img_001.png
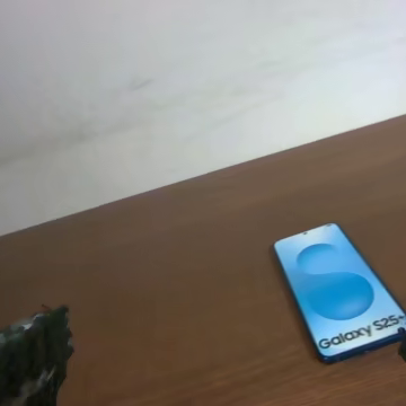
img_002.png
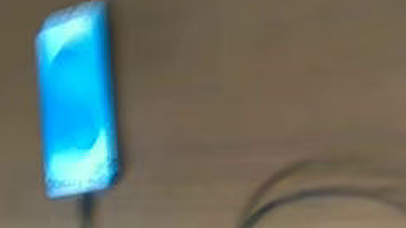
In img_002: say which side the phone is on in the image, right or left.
left

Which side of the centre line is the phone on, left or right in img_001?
right

